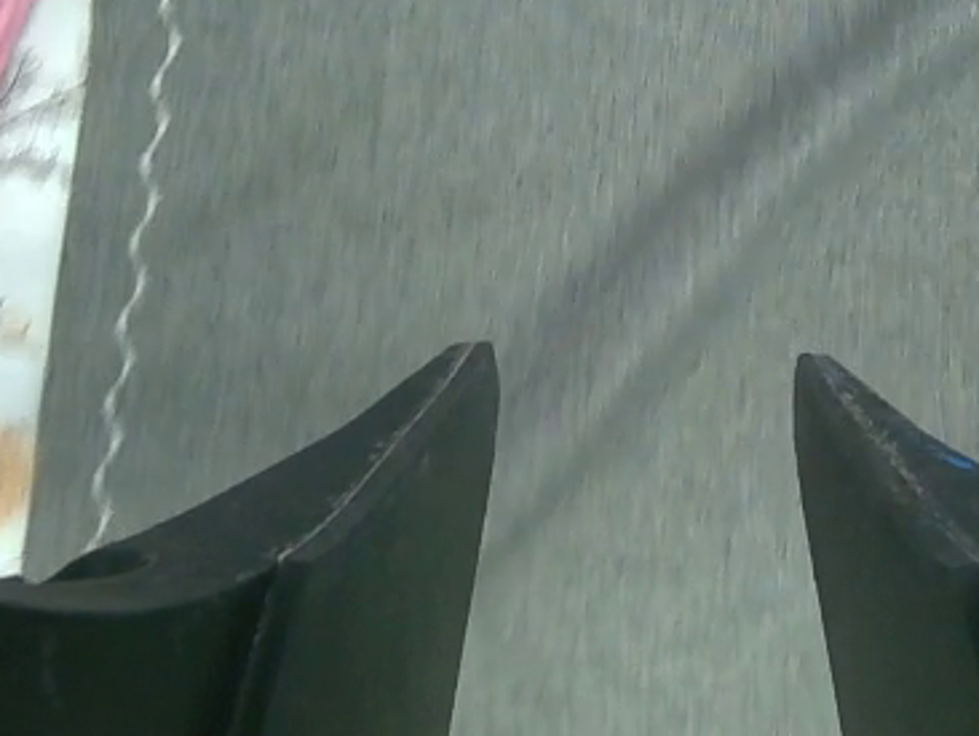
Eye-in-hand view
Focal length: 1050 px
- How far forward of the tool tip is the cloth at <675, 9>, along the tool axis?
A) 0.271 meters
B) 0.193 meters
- B) 0.193 meters
